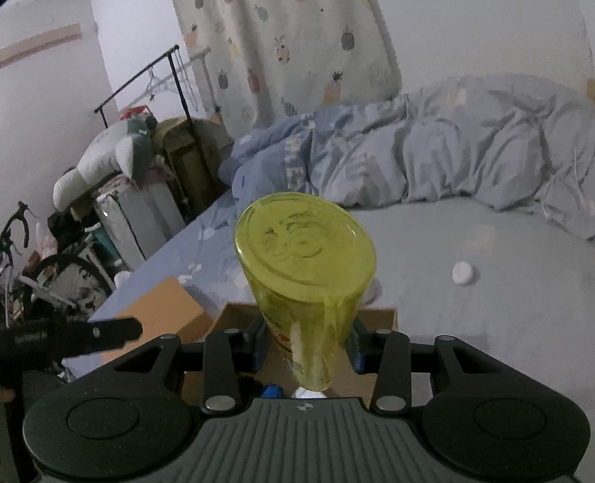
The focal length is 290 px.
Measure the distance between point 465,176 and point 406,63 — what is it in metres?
0.648

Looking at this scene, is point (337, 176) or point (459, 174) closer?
point (459, 174)

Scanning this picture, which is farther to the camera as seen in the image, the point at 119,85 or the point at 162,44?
the point at 119,85

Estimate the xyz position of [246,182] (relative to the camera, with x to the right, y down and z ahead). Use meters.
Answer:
(-0.190, -0.219, 1.044)

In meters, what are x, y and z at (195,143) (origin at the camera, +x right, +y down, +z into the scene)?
(-0.610, -0.590, 1.576)

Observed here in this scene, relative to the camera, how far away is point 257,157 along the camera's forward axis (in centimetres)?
104.5

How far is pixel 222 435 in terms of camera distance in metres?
0.045

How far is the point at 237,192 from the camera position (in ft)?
3.736

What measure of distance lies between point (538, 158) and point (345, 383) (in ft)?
2.657

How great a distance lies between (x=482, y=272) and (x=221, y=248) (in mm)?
768

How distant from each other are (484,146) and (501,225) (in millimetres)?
273

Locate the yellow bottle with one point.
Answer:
[305,273]

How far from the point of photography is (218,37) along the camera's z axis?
1.278 m

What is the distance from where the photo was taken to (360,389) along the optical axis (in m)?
0.393

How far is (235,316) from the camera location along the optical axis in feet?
1.623

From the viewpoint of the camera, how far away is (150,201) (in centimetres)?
131.3

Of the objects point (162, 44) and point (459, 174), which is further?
point (162, 44)

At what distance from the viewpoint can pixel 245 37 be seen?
120.8 centimetres
